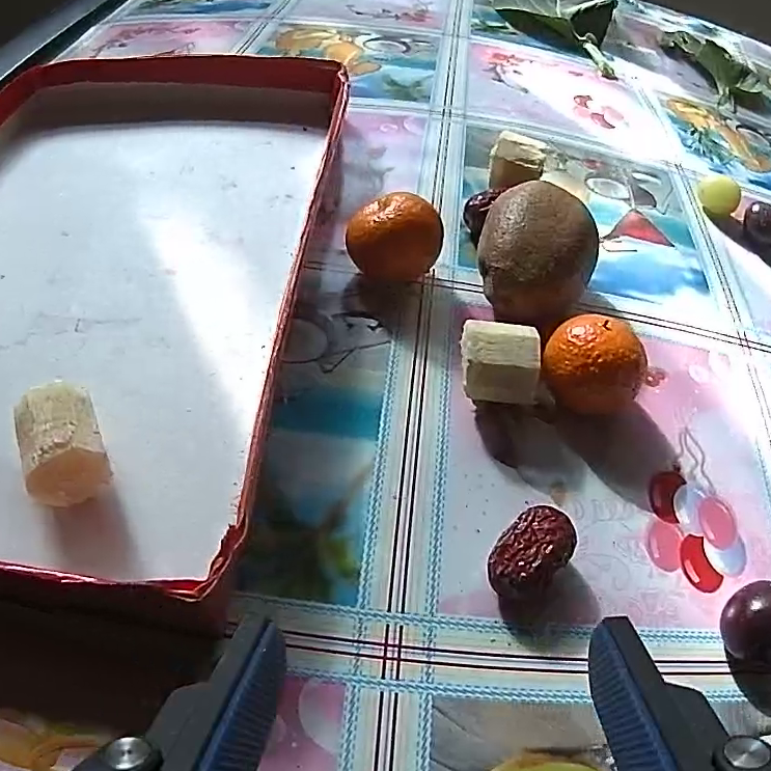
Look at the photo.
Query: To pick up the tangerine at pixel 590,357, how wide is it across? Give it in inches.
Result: 1.4 inches.
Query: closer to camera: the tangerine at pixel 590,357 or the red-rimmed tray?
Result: The tangerine.
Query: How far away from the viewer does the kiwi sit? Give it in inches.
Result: 8.5 inches.
